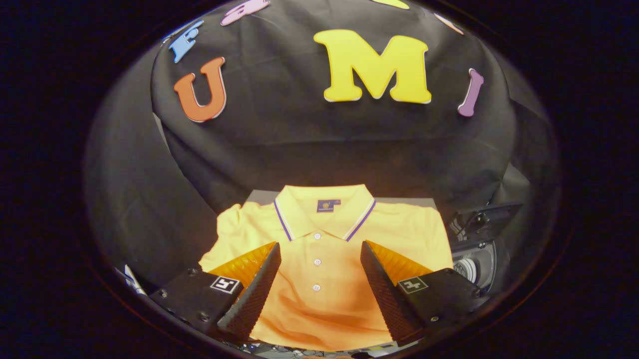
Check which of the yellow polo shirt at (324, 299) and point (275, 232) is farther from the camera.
Point (275, 232), it's more distant.
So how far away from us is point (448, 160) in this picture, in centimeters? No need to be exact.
Around 66cm.
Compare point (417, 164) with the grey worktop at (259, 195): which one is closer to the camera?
The grey worktop at (259, 195), it seems.
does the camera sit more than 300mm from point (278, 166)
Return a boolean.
True
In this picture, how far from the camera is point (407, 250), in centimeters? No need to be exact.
Roughly 23cm.
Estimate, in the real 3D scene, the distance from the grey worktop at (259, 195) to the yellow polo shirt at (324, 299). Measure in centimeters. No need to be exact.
It comes to 29cm.
